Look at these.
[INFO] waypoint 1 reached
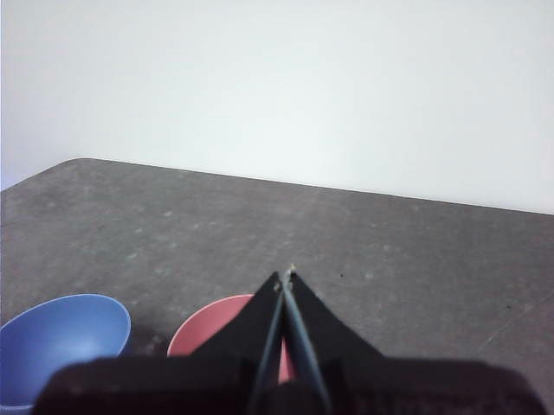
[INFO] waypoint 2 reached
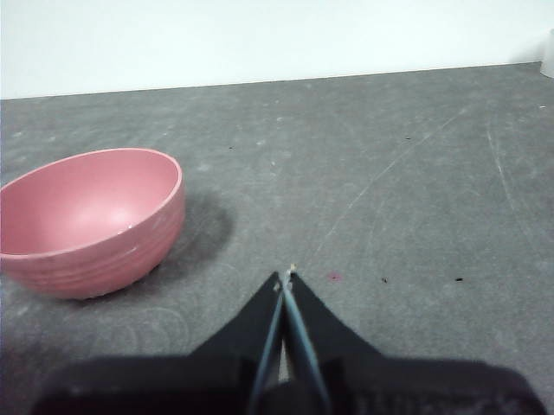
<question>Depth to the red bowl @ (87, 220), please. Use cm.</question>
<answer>35.3 cm.</answer>
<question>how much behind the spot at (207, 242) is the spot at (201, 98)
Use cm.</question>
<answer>34.7 cm.</answer>
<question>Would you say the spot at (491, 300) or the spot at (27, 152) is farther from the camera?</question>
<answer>The spot at (27, 152).</answer>
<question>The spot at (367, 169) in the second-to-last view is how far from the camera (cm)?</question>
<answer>80.0 cm.</answer>
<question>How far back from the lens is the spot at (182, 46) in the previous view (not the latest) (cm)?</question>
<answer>79.5 cm.</answer>
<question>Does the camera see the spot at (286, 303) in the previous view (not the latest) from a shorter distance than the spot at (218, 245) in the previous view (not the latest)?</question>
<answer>Yes.</answer>
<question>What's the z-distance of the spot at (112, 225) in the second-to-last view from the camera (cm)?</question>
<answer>72.5 cm.</answer>
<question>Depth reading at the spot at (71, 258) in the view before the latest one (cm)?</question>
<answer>63.8 cm.</answer>
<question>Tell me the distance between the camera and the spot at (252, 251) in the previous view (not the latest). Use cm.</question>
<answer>64.5 cm.</answer>
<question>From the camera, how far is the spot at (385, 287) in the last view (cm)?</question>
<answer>28.2 cm.</answer>
